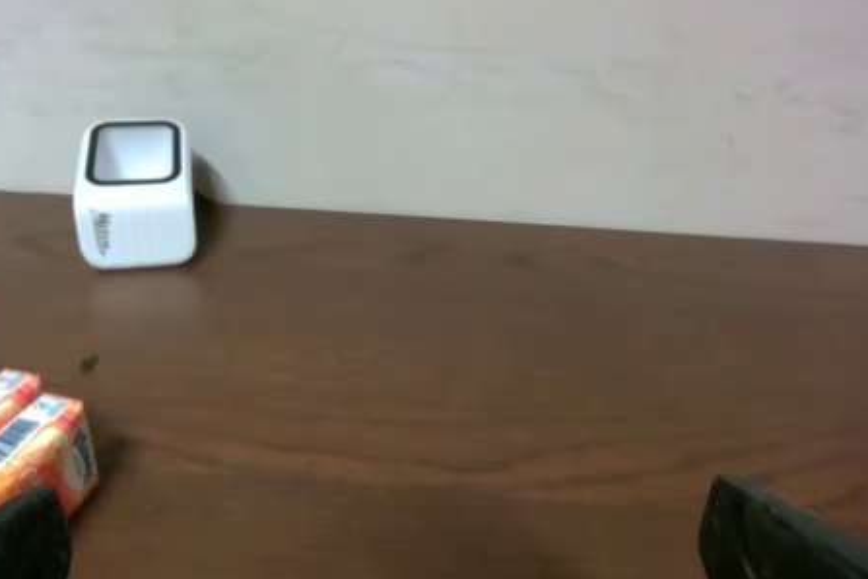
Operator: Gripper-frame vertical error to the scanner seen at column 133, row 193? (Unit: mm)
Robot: 47 down
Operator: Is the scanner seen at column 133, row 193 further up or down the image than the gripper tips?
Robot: up
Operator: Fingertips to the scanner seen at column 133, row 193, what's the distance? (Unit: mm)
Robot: 440
